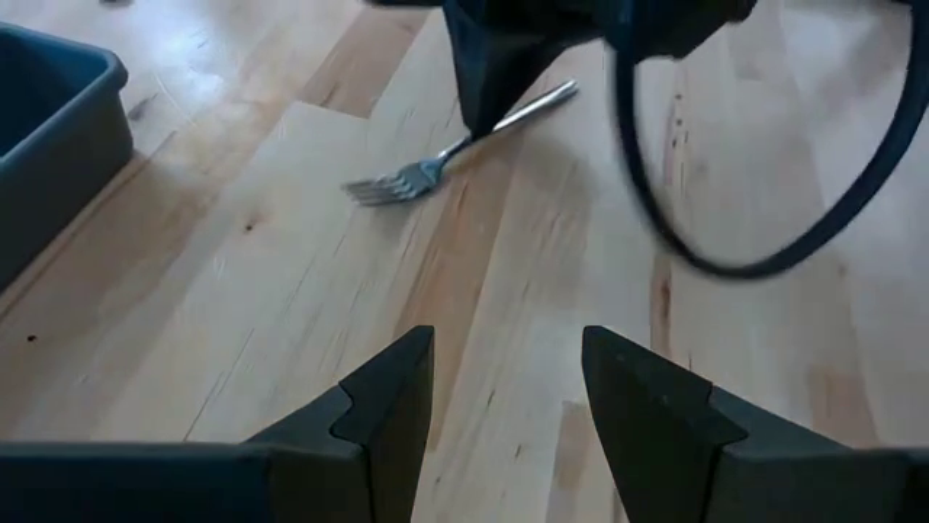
To slide the silver fork at pixel (x=401, y=186) until it touches the utensil handle at pixel (x=566, y=89), which way, left or right, must the silver fork at pixel (x=401, y=186) be pushed as seen in the image?
A) left B) right
-> B
When handing tools across in bottom-to-top image order, which of the utensil handle at pixel (x=566, y=89) or the silver fork at pixel (x=401, y=186) passes over last?
A) the utensil handle B) the silver fork
-> A
